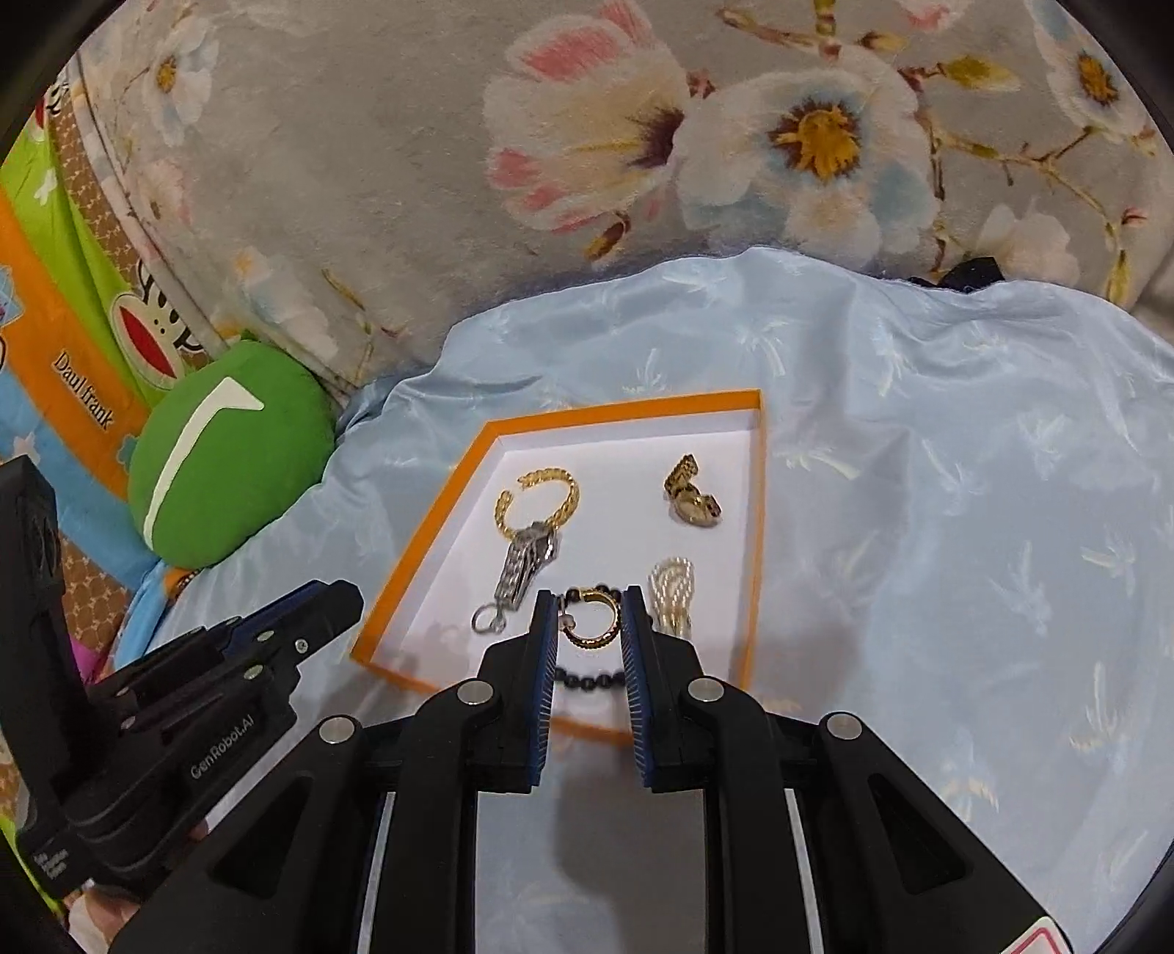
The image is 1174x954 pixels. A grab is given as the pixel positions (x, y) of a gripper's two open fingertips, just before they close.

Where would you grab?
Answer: [[652, 510], [713, 489]]

